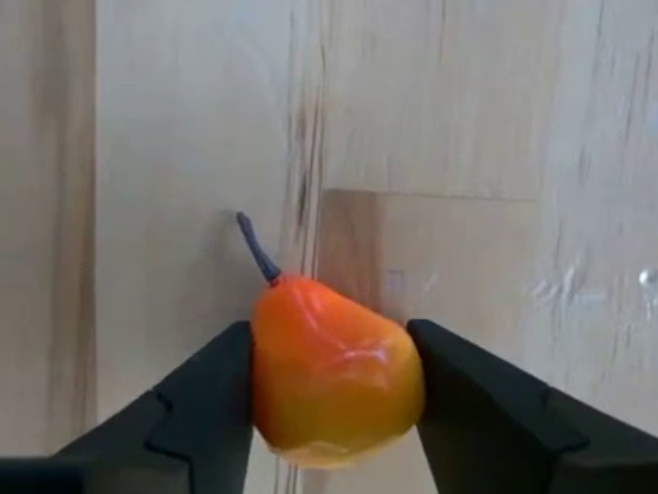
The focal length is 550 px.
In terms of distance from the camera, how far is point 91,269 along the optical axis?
0.339 feet

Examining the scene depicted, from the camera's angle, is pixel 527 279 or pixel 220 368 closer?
pixel 220 368

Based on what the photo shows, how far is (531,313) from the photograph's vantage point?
0.113m

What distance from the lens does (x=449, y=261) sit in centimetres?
11.0

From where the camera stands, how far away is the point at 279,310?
94 mm

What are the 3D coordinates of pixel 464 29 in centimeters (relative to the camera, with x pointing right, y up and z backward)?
(2.5, 4.0, -10.3)

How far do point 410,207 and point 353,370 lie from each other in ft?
0.120

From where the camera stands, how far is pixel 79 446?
5.8 cm

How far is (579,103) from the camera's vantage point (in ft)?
0.353

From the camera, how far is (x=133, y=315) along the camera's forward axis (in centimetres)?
10.6

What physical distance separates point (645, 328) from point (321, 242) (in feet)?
0.226

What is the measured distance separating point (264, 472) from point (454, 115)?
8.2 centimetres

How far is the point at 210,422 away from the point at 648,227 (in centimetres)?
9.4

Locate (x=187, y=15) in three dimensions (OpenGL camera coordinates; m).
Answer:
(-0.026, 0.042, -0.098)

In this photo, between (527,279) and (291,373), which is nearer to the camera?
(291,373)

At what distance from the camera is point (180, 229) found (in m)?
0.104
